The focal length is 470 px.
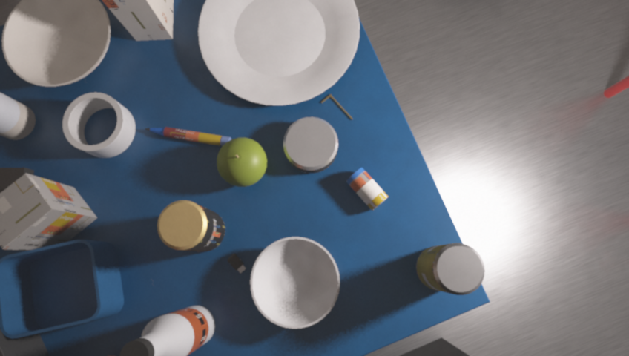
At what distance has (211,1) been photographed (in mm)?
780

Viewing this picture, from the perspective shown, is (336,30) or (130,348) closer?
(130,348)

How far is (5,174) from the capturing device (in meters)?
0.731

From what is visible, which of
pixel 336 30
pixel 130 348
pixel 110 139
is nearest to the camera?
pixel 130 348

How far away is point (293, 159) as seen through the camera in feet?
2.346

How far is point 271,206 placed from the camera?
73.8cm

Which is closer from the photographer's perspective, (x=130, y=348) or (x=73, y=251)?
(x=130, y=348)

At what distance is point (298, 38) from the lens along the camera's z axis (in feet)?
2.571

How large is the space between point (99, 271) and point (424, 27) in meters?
1.177

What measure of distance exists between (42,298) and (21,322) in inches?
1.80

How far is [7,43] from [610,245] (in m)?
1.500

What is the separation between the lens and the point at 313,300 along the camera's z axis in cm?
70.5

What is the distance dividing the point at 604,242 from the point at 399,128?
918 millimetres

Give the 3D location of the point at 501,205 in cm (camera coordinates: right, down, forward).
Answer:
(53.6, 7.8, 134.1)

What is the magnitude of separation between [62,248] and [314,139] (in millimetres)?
401

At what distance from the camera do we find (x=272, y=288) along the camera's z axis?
0.709m

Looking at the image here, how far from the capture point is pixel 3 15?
1.482m

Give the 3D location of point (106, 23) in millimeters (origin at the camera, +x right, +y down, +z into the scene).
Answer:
(-341, -254, 766)

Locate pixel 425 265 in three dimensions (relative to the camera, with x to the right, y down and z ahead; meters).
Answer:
(0.154, 0.122, 0.648)

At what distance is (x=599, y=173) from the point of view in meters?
1.351

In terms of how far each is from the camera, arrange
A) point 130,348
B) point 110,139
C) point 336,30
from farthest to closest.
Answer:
point 336,30 → point 110,139 → point 130,348

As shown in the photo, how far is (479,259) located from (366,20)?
104.3 cm

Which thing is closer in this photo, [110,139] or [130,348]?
[130,348]
